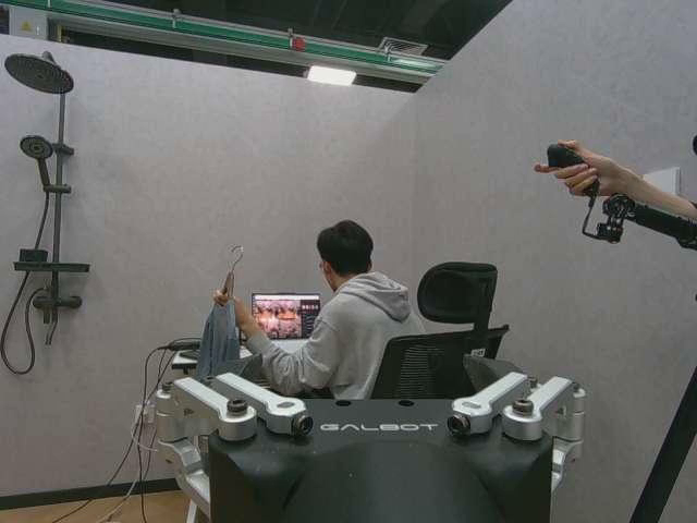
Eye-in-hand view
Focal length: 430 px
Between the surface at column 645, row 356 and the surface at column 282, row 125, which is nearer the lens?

the surface at column 645, row 356

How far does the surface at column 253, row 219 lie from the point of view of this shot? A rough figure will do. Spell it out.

eight feet

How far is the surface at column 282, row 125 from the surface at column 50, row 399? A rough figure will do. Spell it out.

six feet

